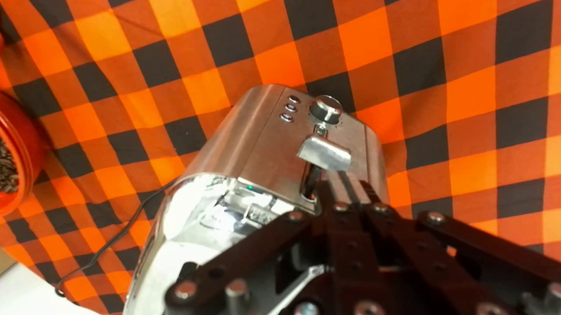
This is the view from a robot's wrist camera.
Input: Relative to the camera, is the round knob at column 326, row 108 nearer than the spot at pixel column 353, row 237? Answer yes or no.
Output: no
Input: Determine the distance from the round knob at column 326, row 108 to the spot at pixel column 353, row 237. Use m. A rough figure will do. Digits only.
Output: 0.17
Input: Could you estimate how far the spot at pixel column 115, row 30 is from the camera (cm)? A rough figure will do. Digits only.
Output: 34
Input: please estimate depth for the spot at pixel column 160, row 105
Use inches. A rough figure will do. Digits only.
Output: 14
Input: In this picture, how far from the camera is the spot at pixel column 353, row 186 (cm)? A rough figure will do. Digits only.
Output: 15
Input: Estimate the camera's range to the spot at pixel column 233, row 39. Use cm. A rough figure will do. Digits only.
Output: 32
